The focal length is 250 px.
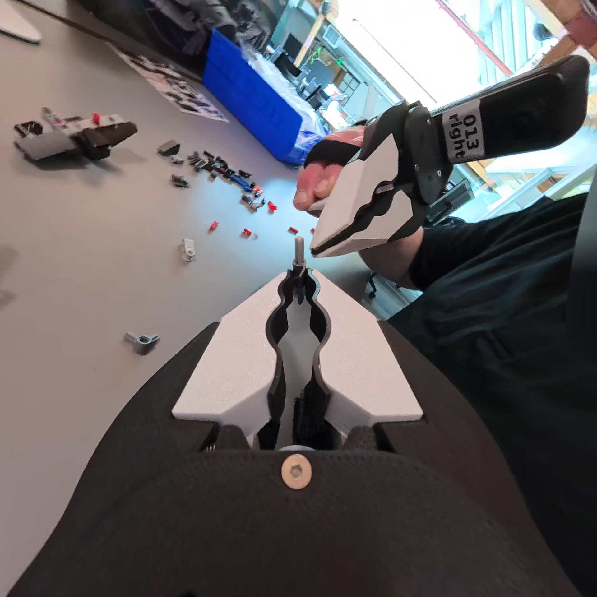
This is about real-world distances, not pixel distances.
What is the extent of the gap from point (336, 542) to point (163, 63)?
747mm

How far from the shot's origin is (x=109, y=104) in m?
0.296

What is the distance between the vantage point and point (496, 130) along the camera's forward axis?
173 mm

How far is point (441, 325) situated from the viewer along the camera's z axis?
0.288 meters

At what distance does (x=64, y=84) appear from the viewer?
0.266 meters

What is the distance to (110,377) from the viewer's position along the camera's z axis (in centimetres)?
13.4

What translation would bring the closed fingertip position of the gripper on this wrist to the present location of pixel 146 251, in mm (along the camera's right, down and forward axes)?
(-120, -22, 47)

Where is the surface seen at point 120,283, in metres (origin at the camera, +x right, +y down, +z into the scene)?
(-0.120, -0.010, 0.169)

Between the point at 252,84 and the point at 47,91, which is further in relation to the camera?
the point at 252,84

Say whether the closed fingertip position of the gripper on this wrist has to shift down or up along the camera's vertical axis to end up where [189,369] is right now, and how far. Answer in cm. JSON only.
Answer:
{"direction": "down", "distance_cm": 3.7}

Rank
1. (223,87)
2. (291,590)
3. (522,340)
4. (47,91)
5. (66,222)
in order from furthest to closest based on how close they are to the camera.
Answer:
(223,87) > (47,91) > (522,340) > (66,222) > (291,590)

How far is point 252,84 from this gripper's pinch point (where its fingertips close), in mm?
599

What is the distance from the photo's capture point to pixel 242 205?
34.7 centimetres

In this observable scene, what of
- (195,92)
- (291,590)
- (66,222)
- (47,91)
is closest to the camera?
(291,590)

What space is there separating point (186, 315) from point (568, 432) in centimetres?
26.9

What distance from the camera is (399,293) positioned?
328.6 cm

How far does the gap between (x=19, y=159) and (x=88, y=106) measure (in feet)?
0.453

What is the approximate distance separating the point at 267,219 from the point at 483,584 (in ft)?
1.236

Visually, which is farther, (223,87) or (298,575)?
(223,87)

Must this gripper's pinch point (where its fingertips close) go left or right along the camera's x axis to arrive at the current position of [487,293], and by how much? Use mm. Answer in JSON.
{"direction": "right", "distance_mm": 214}

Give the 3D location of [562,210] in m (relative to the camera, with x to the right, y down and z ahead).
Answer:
(0.315, -0.104, 0.298)

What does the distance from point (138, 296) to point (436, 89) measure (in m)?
6.608

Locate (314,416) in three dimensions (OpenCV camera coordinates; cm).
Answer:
(1.2, 9.0, 19.0)

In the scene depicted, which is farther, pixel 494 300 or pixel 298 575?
pixel 494 300

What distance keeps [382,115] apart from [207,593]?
21.6 centimetres

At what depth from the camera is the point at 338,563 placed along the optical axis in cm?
3.9

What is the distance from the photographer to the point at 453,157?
20.8cm
